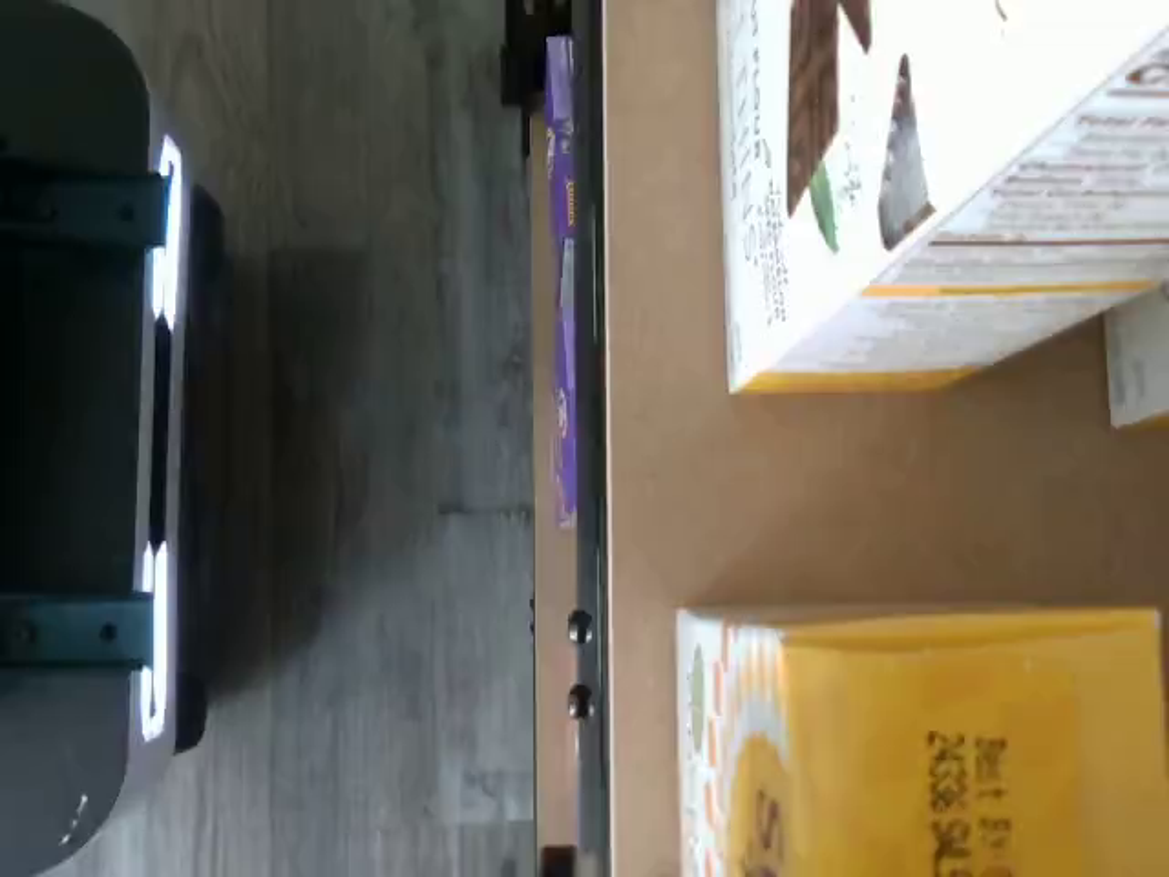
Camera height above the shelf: 26 centimetres
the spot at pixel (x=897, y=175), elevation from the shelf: 12 centimetres
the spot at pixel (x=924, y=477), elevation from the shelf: 0 centimetres
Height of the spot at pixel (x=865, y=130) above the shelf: 11 centimetres
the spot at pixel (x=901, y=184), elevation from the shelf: 12 centimetres
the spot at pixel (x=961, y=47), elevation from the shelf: 14 centimetres
